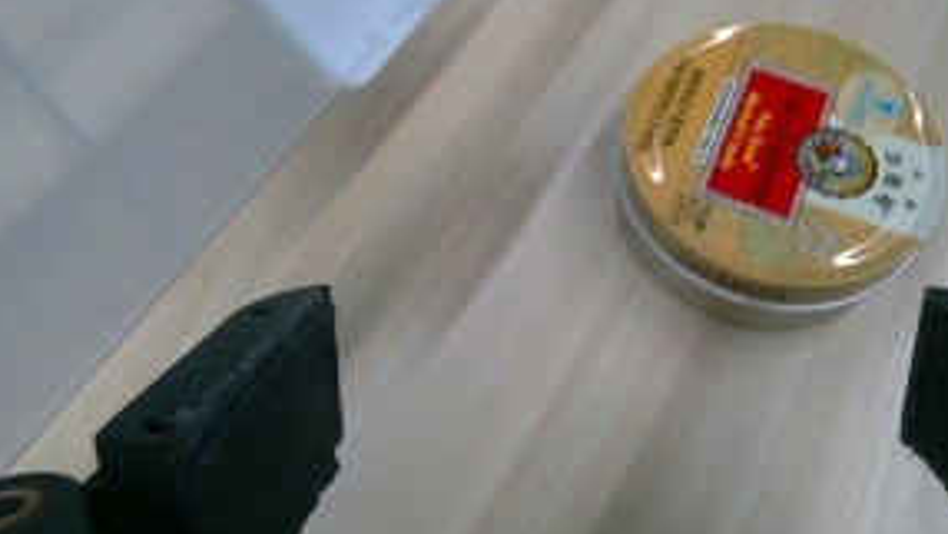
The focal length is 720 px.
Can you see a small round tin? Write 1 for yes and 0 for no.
1
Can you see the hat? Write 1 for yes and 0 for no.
0
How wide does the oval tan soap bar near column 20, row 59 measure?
not visible
